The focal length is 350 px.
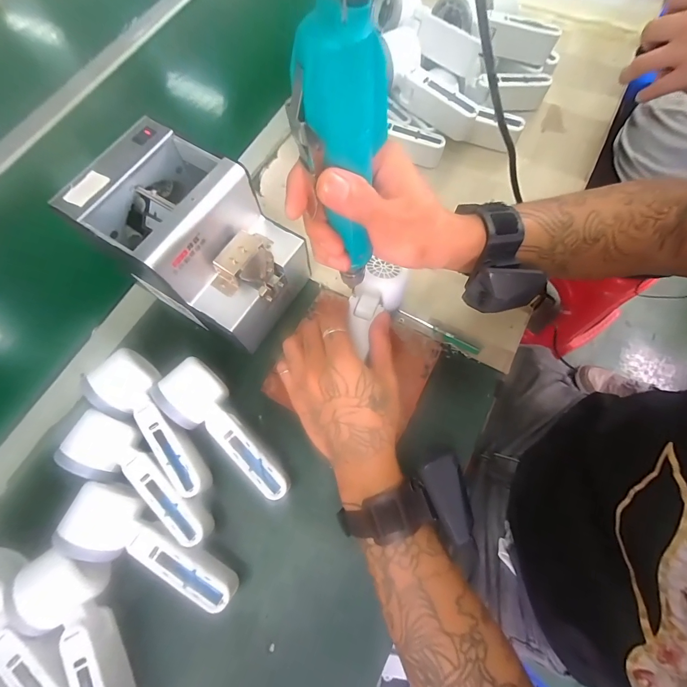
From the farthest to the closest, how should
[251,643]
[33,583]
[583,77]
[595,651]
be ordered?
[583,77] → [595,651] → [251,643] → [33,583]

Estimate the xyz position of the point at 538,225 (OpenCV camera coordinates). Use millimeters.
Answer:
(161, -98, 289)

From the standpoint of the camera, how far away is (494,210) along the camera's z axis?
0.278 metres

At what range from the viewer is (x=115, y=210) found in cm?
31.7

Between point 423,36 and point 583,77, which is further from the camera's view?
point 583,77

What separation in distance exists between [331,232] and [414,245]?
5.9 centimetres

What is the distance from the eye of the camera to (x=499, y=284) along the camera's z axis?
0.272m

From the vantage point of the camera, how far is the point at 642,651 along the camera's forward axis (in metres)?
0.220

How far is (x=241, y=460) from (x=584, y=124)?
634mm

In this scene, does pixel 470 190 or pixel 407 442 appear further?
pixel 470 190

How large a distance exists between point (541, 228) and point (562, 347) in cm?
82.5

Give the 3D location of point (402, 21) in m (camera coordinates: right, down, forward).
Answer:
(0.078, -0.424, 0.461)

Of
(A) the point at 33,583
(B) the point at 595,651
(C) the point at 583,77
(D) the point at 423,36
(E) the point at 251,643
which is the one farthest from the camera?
(C) the point at 583,77

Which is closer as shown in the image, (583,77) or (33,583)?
(33,583)

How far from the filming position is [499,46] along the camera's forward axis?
468mm

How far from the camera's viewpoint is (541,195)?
0.483 meters

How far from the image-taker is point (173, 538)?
309mm

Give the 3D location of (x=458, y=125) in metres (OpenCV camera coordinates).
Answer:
(0.144, -0.274, 0.439)

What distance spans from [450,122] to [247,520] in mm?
522

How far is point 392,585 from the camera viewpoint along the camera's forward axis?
262mm

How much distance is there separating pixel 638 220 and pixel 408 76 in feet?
1.031

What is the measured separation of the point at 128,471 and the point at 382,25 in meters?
0.619

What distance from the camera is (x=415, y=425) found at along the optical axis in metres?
0.373
